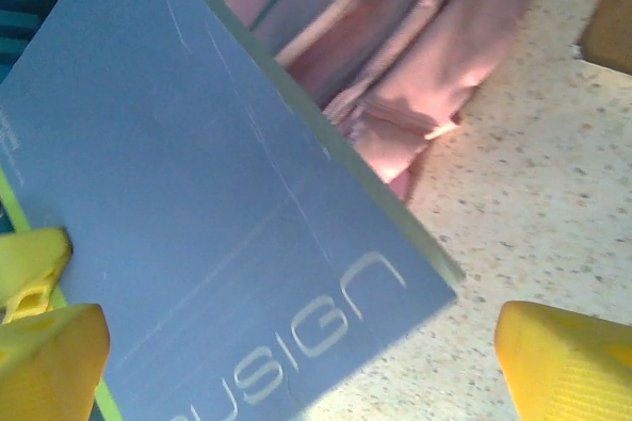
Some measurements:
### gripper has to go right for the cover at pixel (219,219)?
no

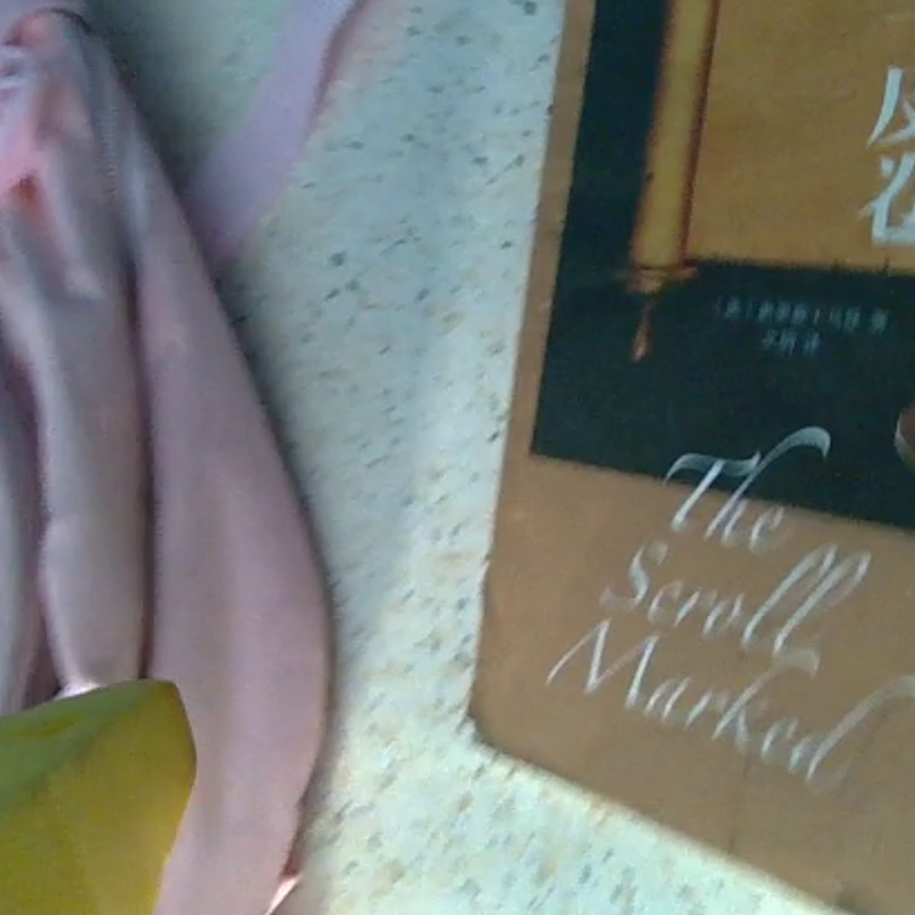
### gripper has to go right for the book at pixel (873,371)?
yes

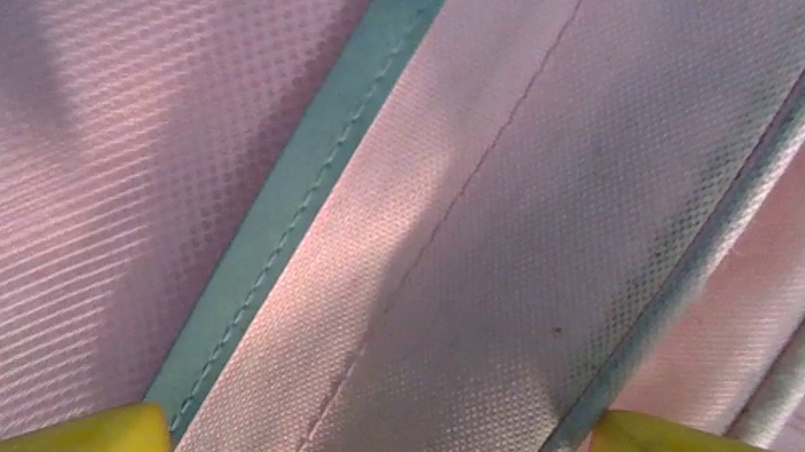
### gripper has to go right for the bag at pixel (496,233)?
yes

